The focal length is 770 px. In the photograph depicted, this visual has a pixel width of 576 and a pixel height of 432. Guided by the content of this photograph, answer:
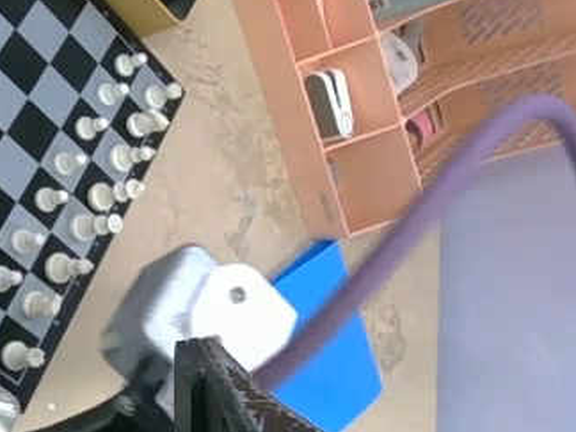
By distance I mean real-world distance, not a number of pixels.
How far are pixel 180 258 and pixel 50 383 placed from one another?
12.16 inches

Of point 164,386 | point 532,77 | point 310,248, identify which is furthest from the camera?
point 532,77

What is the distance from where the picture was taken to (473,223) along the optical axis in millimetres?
987

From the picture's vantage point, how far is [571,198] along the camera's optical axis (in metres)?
0.92

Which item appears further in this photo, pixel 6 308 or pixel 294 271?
pixel 294 271

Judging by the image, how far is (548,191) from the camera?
3.093ft

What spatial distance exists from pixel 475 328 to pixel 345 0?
0.44m

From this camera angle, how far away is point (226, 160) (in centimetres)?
65.5

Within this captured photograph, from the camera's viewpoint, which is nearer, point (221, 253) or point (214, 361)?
point (214, 361)

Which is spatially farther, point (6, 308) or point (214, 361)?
point (6, 308)

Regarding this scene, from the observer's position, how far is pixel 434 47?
3.061ft

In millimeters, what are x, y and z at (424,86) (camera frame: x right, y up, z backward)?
(138, 138, -863)

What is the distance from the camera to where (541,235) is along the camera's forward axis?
0.93 metres

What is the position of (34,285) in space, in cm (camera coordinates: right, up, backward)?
(-16.1, -4.4, -46.6)

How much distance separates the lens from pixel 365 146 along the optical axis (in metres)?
0.73

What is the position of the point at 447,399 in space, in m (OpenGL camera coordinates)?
(0.179, -0.215, -0.949)

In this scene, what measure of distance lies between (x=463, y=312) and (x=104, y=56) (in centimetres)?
58.9

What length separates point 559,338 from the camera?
0.89 m

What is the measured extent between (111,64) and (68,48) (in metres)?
0.04

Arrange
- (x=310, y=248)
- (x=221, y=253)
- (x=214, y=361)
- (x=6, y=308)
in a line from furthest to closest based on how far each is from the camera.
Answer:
(x=310, y=248)
(x=221, y=253)
(x=6, y=308)
(x=214, y=361)

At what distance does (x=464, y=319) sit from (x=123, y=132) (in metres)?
0.56

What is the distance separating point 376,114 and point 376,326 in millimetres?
227

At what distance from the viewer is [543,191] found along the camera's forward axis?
946mm
